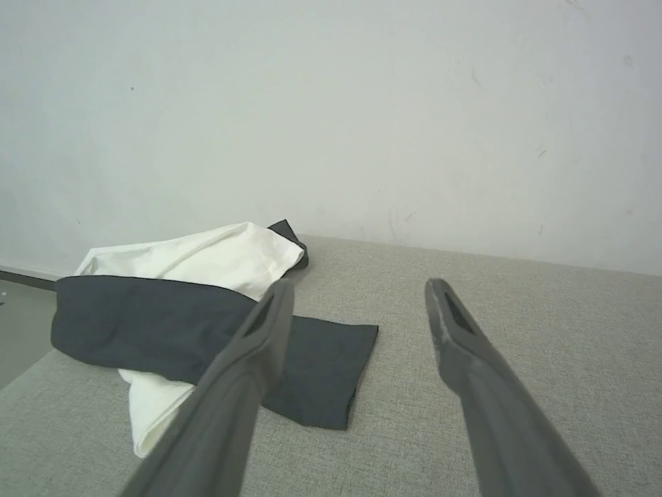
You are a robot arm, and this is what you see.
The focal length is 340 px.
<question>Looking at this photo, what's the depth of the spot at x=585, y=76? Report lengths in metres.</question>
<answer>0.417 meters.</answer>
<question>Is the spot at x=660, y=307 more distant from the camera than 0.2 meters?</question>
<answer>Yep.</answer>
<question>The spot at x=543, y=234 — depth? Report lengths in metres.</question>
<answer>0.543 meters.</answer>
<question>How far into the scene is the spot at x=0, y=175, counting from the camera? Report lengths in metres.</question>
<answer>0.962 meters.</answer>
